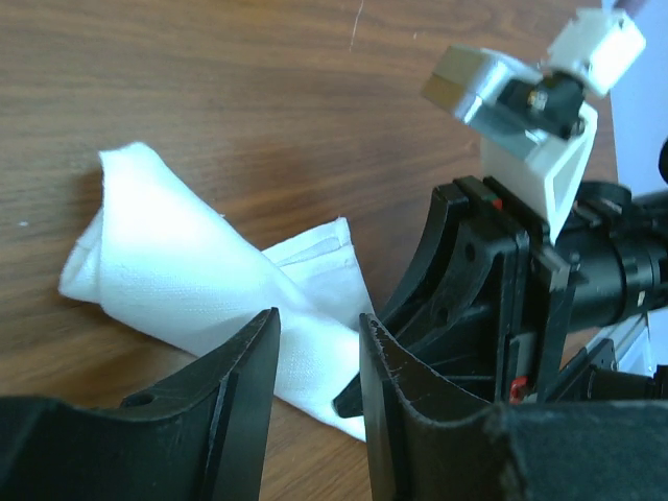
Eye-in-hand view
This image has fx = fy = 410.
1. Quick one: depth of the point at x=594, y=398? Answer in cm.
45.4 cm
2. Estimate depth: the point at x=348, y=286. Answer in cm.
24.2 cm
3. Is the point at x=16, y=320 farther from the camera than the point at x=431, y=244, or is it the other way around?
the point at x=431, y=244
4. Report the point-to-point distance between the point at x=487, y=66 and the point at x=16, y=320. Answer in cm.
18.4 cm
5. Which object lies further away from the lens, the point at x=71, y=206 or the point at x=487, y=66?
the point at x=71, y=206
